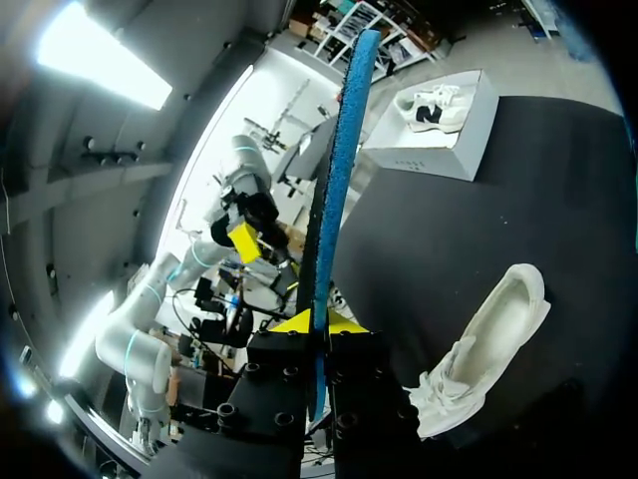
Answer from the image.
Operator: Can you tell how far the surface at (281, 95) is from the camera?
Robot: 382.8 centimetres.
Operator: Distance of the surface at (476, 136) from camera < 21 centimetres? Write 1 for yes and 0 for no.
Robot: 0
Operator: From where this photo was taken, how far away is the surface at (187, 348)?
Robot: It's about 345.2 centimetres away.
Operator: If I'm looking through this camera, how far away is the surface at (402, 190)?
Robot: Around 54.3 centimetres.
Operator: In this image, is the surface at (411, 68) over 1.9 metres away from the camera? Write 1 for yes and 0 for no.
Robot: 1
